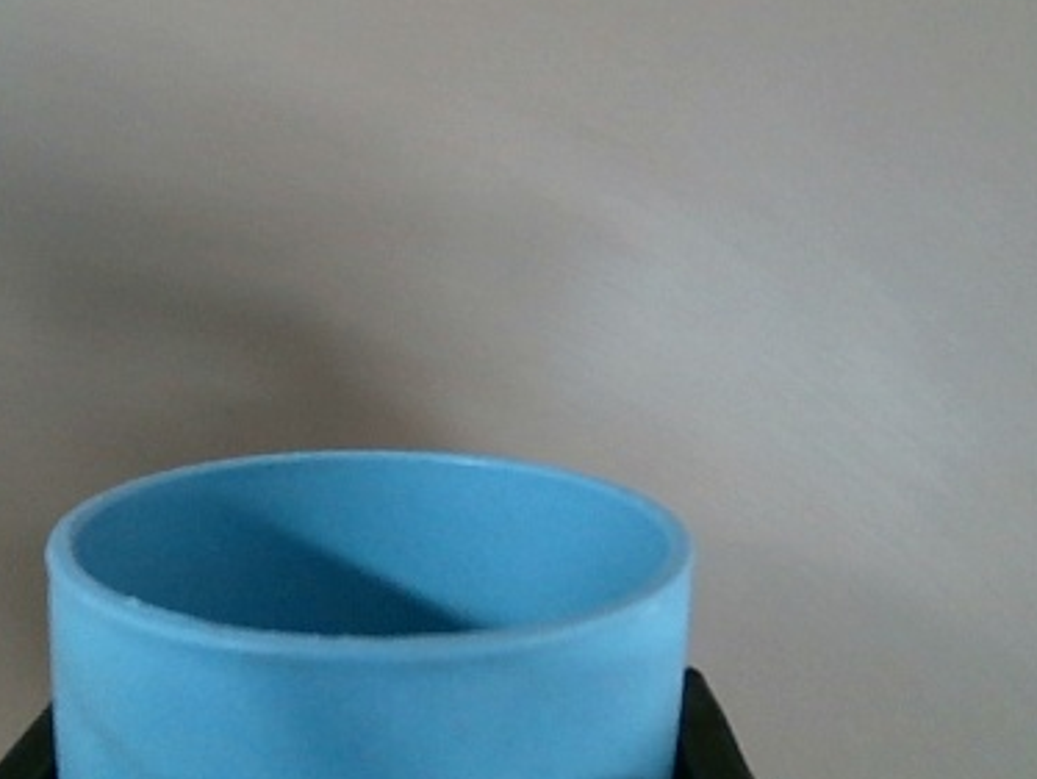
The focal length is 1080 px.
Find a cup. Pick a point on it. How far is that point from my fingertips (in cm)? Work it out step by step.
Where the fingertips would meet: at (385, 705), depth ≈ 16.4 cm
Cup: at (372, 686), depth ≈ 9.7 cm
Forward = object depth - fingertip depth = 9.7 - 16.4 = -6.7 cm
Right of the fingertips ≈ 0.3 cm
Down from the fingertips ≈ -2.6 cm
Distance = √(forward² + right² + down²) = √((-6.7)² + 0.3² + (-2.6)²) = 7.2 cm
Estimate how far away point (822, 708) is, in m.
0.252
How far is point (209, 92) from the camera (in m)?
0.243
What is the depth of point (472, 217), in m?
0.246
